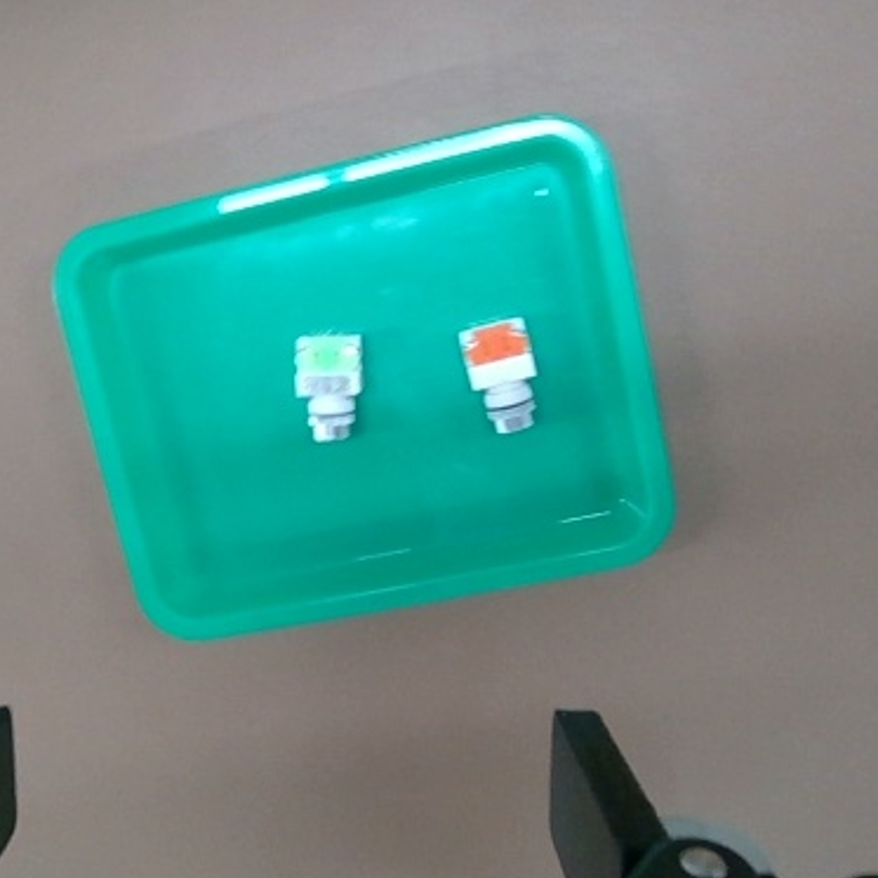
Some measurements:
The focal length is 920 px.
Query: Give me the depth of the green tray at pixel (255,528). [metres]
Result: 0.582 m
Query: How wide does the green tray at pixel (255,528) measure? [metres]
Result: 0.325 m
